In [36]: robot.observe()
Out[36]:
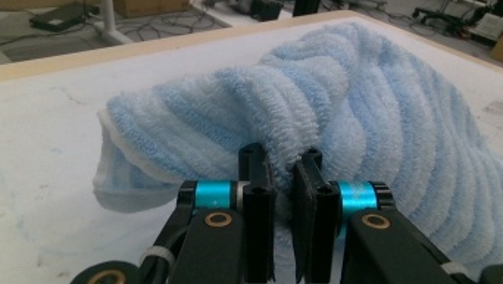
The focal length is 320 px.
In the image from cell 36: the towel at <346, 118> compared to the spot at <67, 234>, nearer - The towel at <346, 118>.
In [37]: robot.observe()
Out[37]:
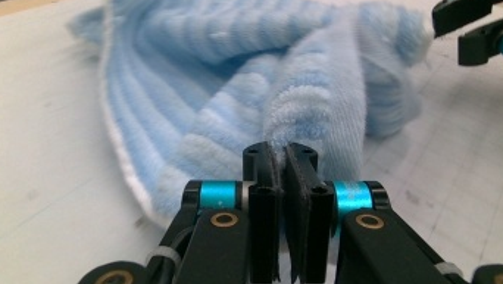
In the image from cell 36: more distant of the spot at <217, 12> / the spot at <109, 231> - The spot at <217, 12>.
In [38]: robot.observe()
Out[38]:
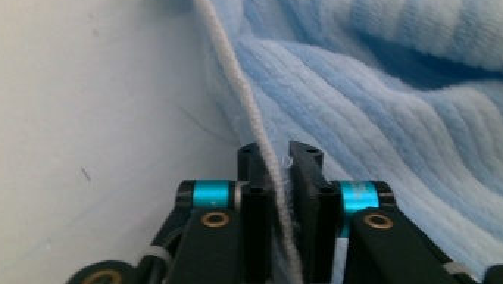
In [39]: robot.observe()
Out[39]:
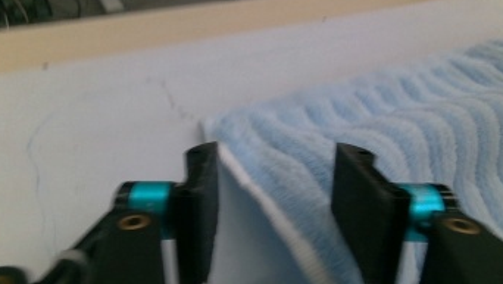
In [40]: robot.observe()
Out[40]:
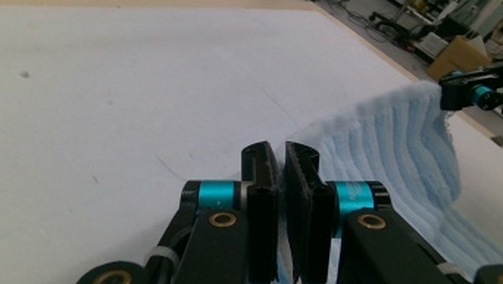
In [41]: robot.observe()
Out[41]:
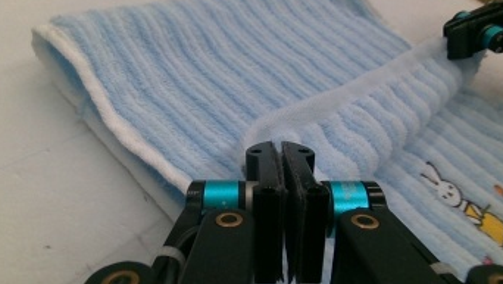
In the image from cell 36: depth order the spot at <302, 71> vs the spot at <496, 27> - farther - The spot at <496, 27>.
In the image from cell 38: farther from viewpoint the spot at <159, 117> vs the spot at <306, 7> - The spot at <306, 7>.
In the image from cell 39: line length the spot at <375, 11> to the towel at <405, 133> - 0.171 meters.
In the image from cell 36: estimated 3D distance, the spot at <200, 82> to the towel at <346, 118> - 0.057 meters.
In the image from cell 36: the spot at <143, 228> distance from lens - 0.182 meters.
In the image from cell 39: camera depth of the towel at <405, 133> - 0.154 meters.
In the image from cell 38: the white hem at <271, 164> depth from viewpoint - 0.090 meters.
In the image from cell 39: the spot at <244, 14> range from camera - 0.256 meters.
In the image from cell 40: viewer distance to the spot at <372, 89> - 0.446 meters.
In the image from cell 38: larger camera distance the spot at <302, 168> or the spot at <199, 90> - The spot at <199, 90>.
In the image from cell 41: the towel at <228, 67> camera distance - 0.196 meters.
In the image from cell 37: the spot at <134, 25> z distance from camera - 0.232 meters.
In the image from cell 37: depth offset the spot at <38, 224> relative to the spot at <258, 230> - 0.064 meters.
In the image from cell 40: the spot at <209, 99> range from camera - 0.282 meters.
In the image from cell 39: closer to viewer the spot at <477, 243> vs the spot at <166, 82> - The spot at <477, 243>.
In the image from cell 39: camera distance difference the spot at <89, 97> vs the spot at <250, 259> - 0.044 meters.
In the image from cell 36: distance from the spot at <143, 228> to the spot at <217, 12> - 2.472 meters.
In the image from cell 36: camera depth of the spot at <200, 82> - 0.123 meters.
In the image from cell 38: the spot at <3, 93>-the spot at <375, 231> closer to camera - The spot at <375, 231>.
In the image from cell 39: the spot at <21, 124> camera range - 0.155 meters.
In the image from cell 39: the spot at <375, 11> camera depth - 0.282 meters.
